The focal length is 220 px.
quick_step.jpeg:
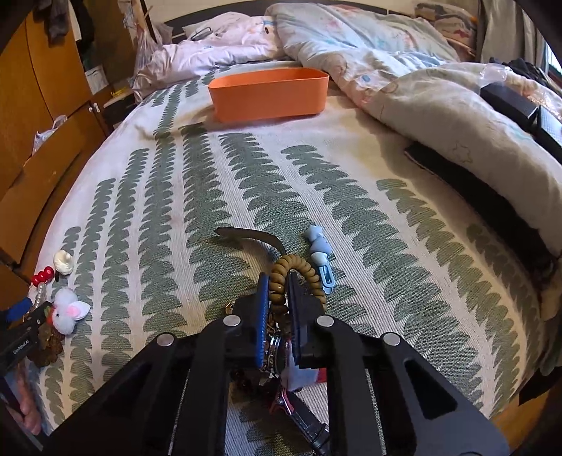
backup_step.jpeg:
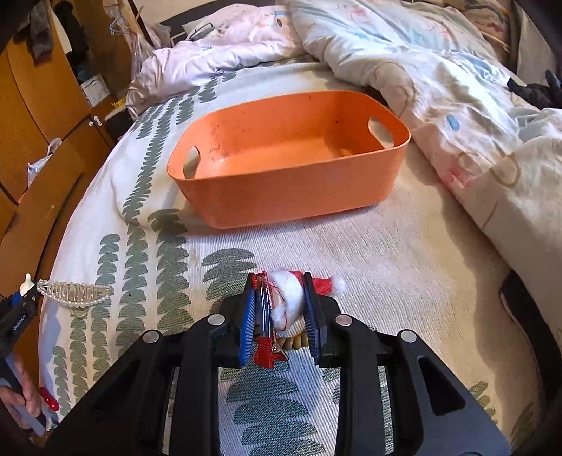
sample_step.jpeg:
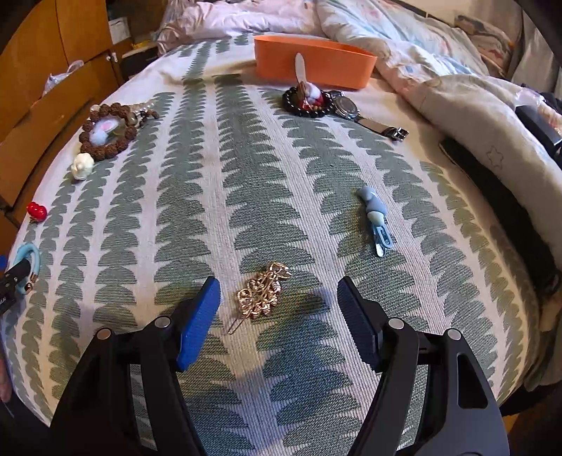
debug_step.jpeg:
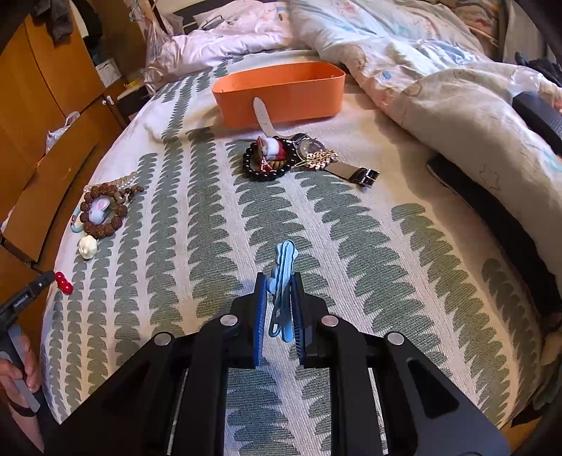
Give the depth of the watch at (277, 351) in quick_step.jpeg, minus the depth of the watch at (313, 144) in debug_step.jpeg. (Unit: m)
-0.144 m
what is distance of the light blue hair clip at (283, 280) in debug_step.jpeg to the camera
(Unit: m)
0.119 m
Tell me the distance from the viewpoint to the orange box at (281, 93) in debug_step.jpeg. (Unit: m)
0.250 m
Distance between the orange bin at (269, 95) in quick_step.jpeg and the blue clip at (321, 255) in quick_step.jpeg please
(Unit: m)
0.253 m
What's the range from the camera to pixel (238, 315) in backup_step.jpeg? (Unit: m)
0.077 m
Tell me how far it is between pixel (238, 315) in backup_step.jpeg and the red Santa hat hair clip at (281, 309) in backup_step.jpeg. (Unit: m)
0.028 m
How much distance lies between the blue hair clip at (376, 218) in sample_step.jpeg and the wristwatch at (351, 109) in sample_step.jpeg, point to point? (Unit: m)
0.173 m
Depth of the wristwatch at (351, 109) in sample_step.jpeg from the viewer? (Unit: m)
0.234 m
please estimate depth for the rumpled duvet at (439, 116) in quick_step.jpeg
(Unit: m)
0.186 m
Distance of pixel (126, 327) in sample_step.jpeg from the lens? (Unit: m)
0.111 m
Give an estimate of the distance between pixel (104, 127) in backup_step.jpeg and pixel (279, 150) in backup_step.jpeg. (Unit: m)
1.571 m
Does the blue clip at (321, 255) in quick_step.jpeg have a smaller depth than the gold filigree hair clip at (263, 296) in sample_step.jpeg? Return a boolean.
false
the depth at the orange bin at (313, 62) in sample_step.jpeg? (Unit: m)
0.247 m
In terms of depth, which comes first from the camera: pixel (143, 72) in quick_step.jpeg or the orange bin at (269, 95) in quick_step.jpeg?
the orange bin at (269, 95) in quick_step.jpeg
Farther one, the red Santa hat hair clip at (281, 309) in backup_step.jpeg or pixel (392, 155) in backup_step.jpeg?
pixel (392, 155) in backup_step.jpeg
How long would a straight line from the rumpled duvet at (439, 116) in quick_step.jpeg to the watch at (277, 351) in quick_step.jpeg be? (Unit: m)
0.293 m
